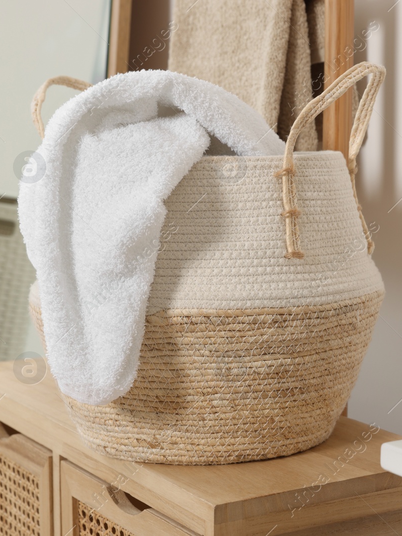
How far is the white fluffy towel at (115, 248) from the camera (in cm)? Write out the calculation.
Edge pixels: (250, 106), (63, 393)
Real size ~ 31.1 cm
Size in the image = sqrt((250 - 63)**2 + (393 - 106)**2) = 343 px
Focal length ~ 1910 px
Depth = focal length * real size / size in the image = 1910 * 31.1 / 343 = 173.2 cm
